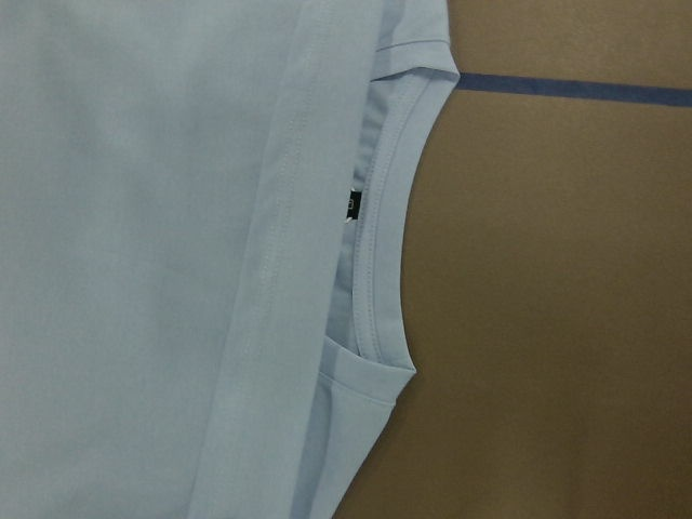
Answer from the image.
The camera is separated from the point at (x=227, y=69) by 0.292 m.
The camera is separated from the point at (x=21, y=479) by 0.264 m.
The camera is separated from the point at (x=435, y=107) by 0.273 m.
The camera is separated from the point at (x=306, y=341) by 0.259 m.
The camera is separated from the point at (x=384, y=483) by 0.245 m.
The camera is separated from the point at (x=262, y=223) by 0.274 m.
